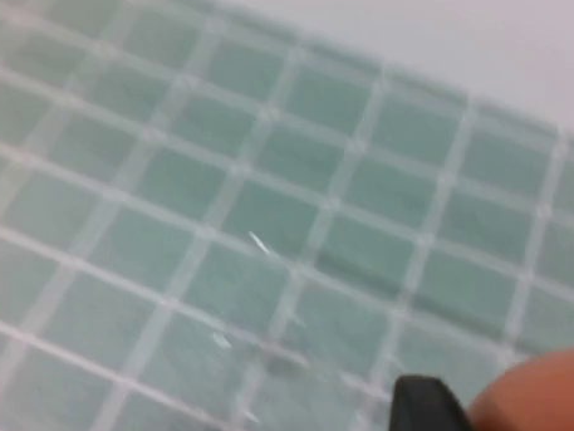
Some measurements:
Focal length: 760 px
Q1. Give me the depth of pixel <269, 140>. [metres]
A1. 0.408 metres

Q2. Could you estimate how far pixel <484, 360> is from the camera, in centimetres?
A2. 35.2 centimetres

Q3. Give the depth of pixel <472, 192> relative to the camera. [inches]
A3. 16.0 inches

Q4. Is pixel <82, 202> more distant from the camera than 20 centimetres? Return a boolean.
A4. true

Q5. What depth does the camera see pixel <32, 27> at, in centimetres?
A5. 44.7 centimetres

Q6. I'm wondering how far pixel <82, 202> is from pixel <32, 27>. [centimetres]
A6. 13.5 centimetres

